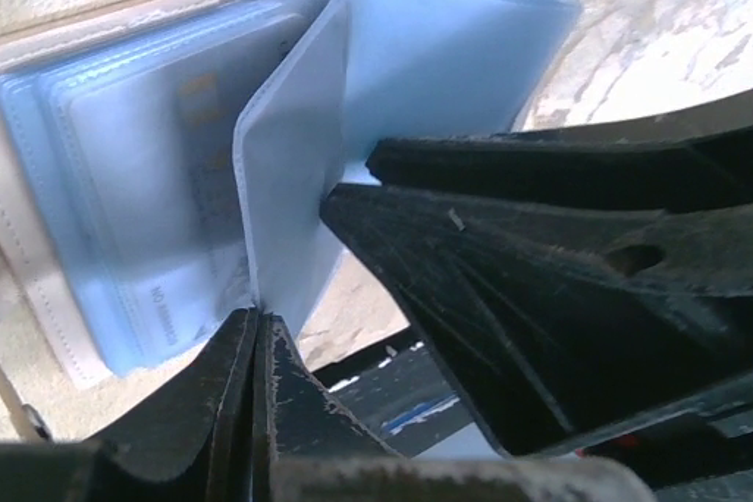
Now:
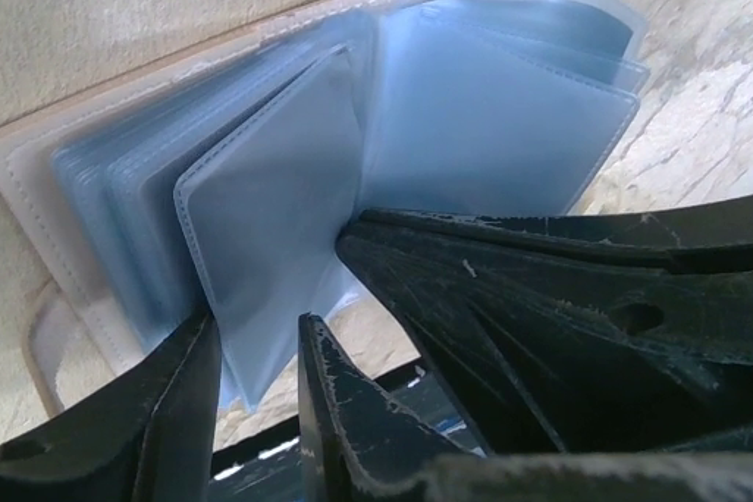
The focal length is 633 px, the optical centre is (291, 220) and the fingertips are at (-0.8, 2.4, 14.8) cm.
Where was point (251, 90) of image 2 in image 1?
[203, 37]
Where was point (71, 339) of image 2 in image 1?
[5, 303]
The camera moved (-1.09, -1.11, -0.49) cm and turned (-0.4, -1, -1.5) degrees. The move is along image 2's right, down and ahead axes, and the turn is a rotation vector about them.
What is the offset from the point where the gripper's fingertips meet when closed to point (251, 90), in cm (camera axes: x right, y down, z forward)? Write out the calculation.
In image 1: (203, 37)
Lens distortion: small
Corrected for the turn = (203, 37) rotated by (0.4, 1, 1.5) degrees = (219, 31)
Disparity in y = 31 − 90 = -59 px
Pixels from centre = 31 − 220 = -189 px
Depth = (focal length × move down − pixels from centre × move ahead) ÷ disparity = (633 × (-1.11) − (-189) × (-0.49)) ÷ (-59) = (-702.63 − 92.61) ÷ (-59) = -795.24 ÷ (-59) = 13.5 cm
Right of the camera = (x − centre x) × depth ÷ focal length = (251 − 291) × 13.5 ÷ 633 = -0.9 cm
Down from the camera = (y − centre y) × depth ÷ focal length = (90 − 220) × 13.5 ÷ 633 = -2.8 cm
From the fingertips = (right, down, depth) − fingertips = (-0.9, -2.8, 13.5) − (-0.8, 2.4, 14.8) = (-0.1, -5.2, -1.3) cm
Would closing now pinch that exact spot? no
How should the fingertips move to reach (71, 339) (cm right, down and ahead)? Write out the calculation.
In image 1: (5, 303)
Lens distortion: small
Corrected for the turn = (5, 303) rotated by (0.4, 1, 1.5) degrees = (16, 291)
Disparity in x = 16 − 71 = -55 px
Pixels from centre = 16 − 291 = -275 px
Depth = (focal length × move right − pixels from centre × move ahead) ÷ disparity = (633 × (-1.09) − (-275) × (-0.49)) ÷ (-55) = (-689.97 − 134.75) ÷ (-55) = -824.72 ÷ (-55) = 15.0 cm
Right of the camera = (x − centre x) × depth ÷ focal length = (71 − 291) × 15.0 ÷ 633 = -5.2 cm
Down from the camera = (y − centre y) × depth ÷ focal length = (339 − 220) × 15.0 ÷ 633 = 2.8 cm
From the fingertips = (right, down, depth) − fingertips = (-5.2, 2.8, 15.0) − (-0.8, 2.4, 14.8) = (-4.4, 0.4, 0.2) cm
Would closing now pinch that exact spot? maybe
